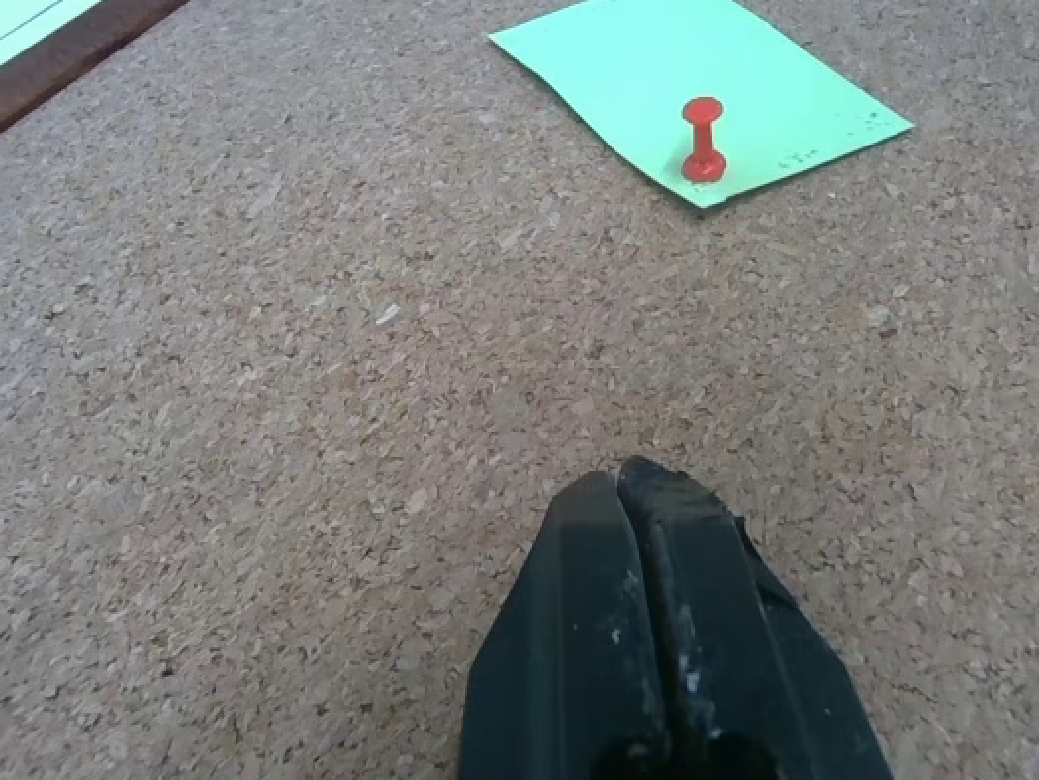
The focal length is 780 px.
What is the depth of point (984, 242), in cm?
12.7
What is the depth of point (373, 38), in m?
0.176
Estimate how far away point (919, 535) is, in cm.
10.0
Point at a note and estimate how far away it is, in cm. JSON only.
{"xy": [756, 58], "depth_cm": 16.0}
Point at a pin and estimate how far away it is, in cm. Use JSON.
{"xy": [701, 137], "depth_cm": 13.1}
